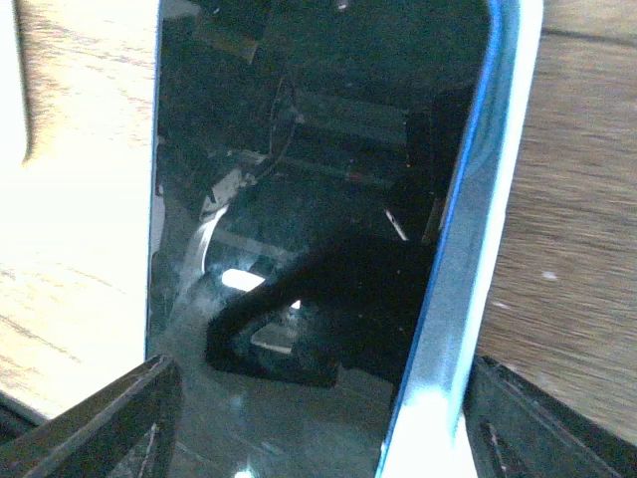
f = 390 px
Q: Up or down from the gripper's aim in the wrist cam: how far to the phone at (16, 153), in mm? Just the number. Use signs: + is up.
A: +41
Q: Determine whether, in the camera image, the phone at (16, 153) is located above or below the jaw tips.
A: above
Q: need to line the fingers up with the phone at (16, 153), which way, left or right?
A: left
